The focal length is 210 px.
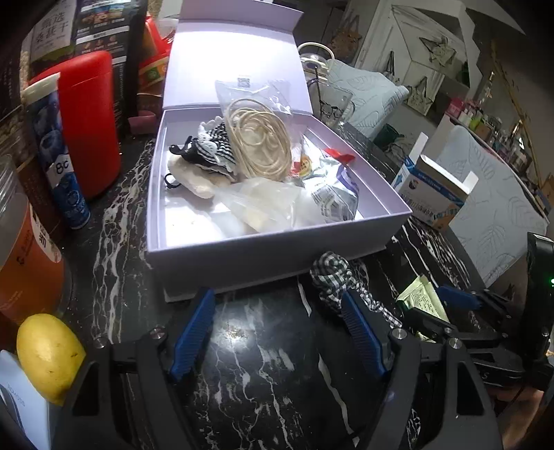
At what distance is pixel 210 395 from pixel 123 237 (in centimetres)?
14.5

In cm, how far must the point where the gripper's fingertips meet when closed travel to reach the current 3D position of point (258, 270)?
1.9

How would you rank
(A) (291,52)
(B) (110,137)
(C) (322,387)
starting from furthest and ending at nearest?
1. (A) (291,52)
2. (B) (110,137)
3. (C) (322,387)

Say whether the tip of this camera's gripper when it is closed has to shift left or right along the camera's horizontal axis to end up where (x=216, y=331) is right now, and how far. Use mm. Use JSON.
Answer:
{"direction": "left", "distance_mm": 39}

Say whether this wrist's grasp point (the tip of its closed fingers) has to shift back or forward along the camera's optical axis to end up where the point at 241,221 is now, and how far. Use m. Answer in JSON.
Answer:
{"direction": "forward", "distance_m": 0.060}

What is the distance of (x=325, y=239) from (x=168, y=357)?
11.7cm

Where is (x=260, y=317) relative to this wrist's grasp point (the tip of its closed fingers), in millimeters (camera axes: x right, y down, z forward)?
(-10, 24, 11)

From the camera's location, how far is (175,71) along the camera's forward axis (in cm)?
20.6

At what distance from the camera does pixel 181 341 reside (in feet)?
0.227

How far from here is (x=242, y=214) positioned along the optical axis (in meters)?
0.149

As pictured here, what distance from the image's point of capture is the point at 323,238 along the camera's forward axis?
141 millimetres

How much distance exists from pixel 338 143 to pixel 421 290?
0.210m

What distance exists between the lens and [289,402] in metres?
0.105

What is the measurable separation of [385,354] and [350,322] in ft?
0.113

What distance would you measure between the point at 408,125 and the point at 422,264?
2246 millimetres

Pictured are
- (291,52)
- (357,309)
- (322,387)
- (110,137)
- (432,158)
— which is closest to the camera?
(357,309)

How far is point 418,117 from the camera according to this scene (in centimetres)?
157.2

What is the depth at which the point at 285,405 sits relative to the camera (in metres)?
0.103

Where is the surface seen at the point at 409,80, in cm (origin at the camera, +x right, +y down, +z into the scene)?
(145.1, -166.4, 151.0)

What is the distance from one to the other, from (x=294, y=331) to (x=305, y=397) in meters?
0.050

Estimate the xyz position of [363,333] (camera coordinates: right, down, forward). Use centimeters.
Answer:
(3.8, 4.3, 7.8)

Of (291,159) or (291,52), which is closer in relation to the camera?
(291,159)

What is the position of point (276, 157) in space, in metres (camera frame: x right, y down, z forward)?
(0.001, -0.077, 0.206)

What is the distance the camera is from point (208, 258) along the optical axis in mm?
111

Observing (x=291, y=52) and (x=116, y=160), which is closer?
(x=116, y=160)

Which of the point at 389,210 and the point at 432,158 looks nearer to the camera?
the point at 389,210

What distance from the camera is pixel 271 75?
264 millimetres
